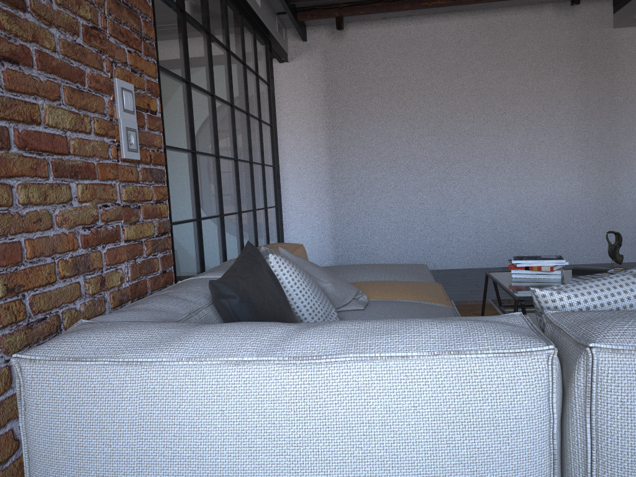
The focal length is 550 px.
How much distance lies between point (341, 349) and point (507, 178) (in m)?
5.34

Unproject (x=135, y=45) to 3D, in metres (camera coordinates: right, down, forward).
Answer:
(-0.64, -0.69, 1.93)

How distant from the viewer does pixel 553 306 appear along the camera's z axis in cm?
121

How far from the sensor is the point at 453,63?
19.2 feet

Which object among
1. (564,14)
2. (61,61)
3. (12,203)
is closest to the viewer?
(12,203)

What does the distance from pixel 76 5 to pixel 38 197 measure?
60 cm

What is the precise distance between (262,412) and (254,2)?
13.9 feet

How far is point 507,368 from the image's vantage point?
3.12ft

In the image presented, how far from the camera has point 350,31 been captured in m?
5.95

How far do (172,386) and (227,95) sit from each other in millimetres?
3029

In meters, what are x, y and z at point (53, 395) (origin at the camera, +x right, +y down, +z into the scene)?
(-0.50, 0.29, 1.05)

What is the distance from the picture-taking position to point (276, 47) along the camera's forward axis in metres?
5.41

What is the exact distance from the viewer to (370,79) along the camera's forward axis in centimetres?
598

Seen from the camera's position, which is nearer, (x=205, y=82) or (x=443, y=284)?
(x=205, y=82)

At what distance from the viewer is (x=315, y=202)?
6.19 metres

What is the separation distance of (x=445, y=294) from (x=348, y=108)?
11.9 ft

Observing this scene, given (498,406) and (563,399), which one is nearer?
(498,406)

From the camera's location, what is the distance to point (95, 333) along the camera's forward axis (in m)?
1.12

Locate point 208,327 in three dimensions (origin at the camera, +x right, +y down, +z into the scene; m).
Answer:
(-0.23, 0.18, 1.14)

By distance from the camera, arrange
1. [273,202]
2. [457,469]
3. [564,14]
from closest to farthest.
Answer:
[457,469] → [273,202] → [564,14]

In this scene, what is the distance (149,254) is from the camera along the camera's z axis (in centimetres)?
197

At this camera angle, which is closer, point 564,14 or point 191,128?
point 191,128

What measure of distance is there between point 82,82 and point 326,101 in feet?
15.3
